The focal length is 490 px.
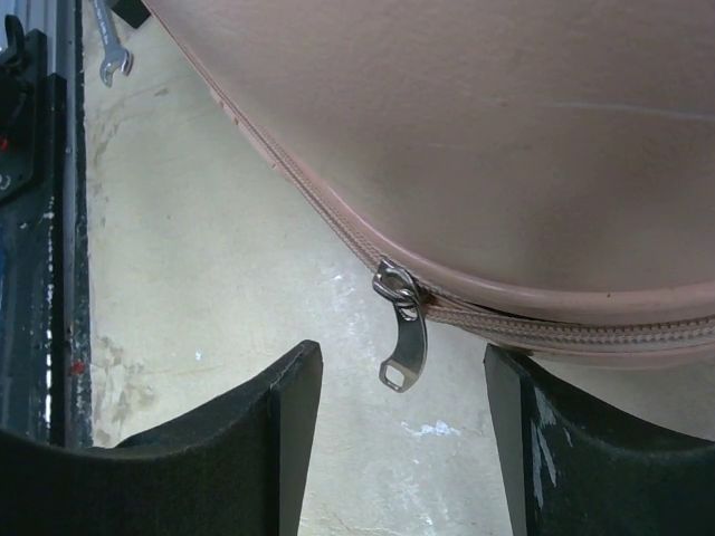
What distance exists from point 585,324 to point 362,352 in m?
0.170

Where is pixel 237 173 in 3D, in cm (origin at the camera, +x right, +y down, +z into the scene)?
(-8.1, -6.5, 34.5)

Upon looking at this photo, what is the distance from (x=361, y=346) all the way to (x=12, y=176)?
396 millimetres

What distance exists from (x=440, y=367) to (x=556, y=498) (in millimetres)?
156

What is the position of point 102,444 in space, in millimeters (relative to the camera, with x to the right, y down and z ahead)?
(-165, 116, 331)

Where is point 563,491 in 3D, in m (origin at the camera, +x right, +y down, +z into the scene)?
(0.033, 0.036, 0.074)

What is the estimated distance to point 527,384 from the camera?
0.099 metres

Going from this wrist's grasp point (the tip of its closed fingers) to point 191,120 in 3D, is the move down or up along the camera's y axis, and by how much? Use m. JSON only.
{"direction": "up", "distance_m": 0.142}

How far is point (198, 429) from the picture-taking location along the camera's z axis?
82mm

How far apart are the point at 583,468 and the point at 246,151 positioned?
12.64 inches

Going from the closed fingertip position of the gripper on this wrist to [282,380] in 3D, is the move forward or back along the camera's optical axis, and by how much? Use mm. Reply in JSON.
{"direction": "back", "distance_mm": 38}

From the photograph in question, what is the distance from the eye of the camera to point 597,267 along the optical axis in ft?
0.280

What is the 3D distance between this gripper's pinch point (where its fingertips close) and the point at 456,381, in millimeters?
91

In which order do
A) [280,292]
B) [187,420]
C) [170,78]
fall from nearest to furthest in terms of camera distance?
[187,420]
[280,292]
[170,78]

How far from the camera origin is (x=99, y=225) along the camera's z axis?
404 mm

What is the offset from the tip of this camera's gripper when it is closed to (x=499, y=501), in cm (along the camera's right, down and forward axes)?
(4.7, 7.3, 5.6)

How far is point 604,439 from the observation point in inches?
2.70

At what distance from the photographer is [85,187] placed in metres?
0.431

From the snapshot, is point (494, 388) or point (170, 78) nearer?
point (494, 388)

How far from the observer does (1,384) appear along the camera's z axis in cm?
39.4

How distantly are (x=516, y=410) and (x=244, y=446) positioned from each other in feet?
0.194

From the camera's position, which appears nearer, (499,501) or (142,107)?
(499,501)

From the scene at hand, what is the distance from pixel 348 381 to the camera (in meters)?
0.256

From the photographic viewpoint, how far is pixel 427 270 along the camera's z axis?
0.355 feet

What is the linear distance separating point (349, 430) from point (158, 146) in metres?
0.277

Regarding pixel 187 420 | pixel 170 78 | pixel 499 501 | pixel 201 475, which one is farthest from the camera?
pixel 170 78

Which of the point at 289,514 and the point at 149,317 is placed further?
the point at 149,317
